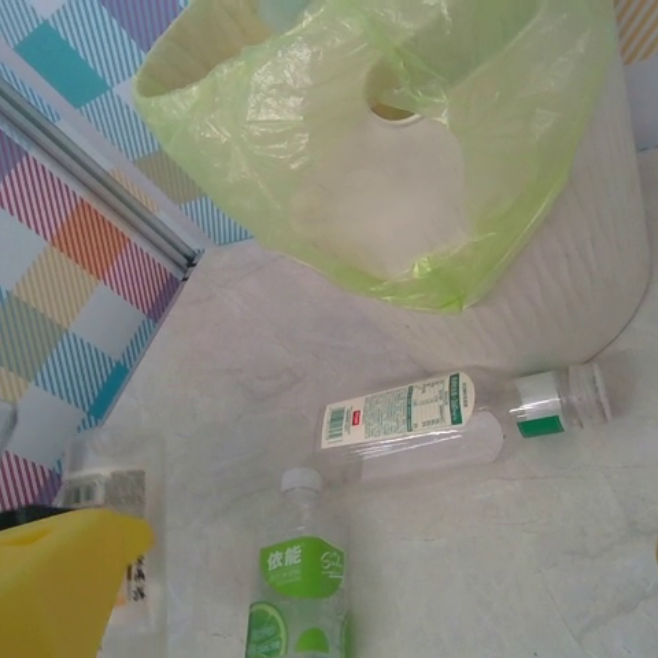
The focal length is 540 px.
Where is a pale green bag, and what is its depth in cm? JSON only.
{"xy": [251, 103], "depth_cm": 21.1}
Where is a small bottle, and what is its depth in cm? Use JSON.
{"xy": [299, 617], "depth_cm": 33.5}
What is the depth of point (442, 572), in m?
0.36
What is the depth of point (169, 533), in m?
0.52
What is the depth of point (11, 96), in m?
0.69
